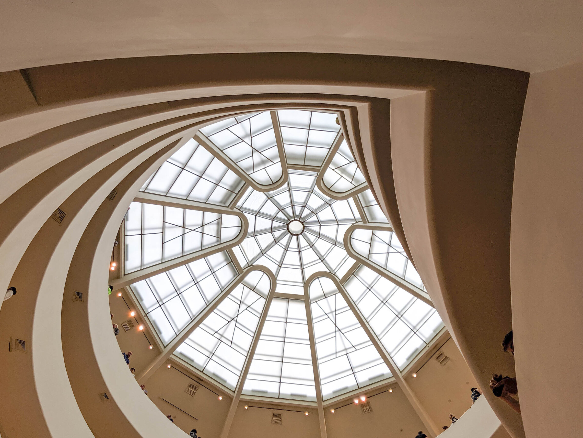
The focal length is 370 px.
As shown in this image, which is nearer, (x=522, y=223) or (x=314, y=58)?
(x=522, y=223)

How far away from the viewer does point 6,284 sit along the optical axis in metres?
8.09

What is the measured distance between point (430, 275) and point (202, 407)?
17.2 meters

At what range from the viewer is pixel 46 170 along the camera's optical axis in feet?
24.3

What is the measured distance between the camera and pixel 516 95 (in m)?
4.88

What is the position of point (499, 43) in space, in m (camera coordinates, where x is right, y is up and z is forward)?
(1.49, 1.25, 2.64)

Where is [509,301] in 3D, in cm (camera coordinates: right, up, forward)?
(374, -142, 634)

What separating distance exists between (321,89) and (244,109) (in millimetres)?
3187

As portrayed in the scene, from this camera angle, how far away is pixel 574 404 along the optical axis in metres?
3.07

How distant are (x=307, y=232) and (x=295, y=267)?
7.40 feet

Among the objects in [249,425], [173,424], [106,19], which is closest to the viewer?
[106,19]

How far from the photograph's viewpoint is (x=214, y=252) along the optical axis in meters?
19.7

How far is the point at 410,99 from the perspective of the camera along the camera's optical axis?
529 centimetres

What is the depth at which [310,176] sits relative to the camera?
20175mm

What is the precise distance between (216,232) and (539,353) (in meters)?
18.3

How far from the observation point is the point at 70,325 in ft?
42.1

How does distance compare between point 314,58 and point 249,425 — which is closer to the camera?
point 314,58

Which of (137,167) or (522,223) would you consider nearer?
(522,223)

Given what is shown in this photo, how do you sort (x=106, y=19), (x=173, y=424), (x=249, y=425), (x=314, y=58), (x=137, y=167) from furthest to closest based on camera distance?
(x=249, y=425)
(x=173, y=424)
(x=137, y=167)
(x=314, y=58)
(x=106, y=19)

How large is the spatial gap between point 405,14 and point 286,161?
16.8 m

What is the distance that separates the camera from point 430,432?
18305 millimetres

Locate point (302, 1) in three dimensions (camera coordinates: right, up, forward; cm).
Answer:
(7, 146, 246)

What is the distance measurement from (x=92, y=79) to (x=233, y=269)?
1823 centimetres
